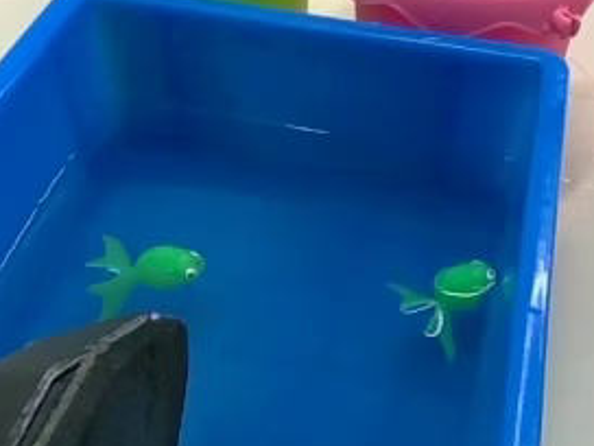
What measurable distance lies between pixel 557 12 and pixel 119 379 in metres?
0.307

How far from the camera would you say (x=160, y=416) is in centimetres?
9.0

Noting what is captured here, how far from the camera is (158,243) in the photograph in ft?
1.079

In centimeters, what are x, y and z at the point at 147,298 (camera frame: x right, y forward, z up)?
(-5.1, 30.7, -2.7)

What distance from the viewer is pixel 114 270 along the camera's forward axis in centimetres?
31.6

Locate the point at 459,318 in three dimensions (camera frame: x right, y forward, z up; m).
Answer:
(0.056, 0.293, -0.034)

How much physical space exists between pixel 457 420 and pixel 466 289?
5.0cm

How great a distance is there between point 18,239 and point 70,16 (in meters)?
0.085

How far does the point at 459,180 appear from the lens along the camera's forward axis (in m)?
0.347

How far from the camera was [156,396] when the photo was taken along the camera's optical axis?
89 mm

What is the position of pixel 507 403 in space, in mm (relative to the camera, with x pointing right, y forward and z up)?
(51, 203, -44)

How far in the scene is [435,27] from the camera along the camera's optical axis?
0.344 m

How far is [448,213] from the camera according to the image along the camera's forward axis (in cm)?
34.3

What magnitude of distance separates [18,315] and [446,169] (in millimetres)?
168

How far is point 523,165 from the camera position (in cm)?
31.3

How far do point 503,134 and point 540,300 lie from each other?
0.389 ft

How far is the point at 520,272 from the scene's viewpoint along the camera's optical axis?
234 millimetres
